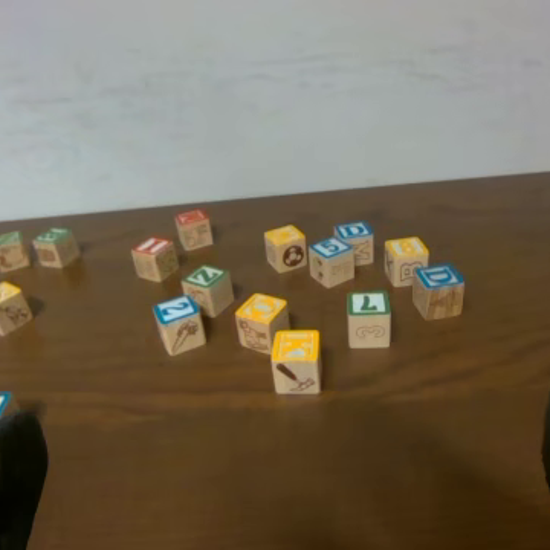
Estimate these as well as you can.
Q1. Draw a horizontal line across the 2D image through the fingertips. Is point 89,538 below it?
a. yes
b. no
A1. a. yes

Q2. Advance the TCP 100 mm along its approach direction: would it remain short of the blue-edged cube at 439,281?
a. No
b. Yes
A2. b. Yes

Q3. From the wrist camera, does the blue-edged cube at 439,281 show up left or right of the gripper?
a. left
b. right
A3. b. right

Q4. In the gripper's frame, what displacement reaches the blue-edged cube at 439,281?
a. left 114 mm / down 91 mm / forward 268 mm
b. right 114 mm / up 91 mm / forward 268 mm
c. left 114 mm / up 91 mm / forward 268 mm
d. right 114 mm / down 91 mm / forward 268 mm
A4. d. right 114 mm / down 91 mm / forward 268 mm

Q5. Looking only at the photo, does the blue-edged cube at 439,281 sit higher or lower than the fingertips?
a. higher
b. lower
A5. a. higher

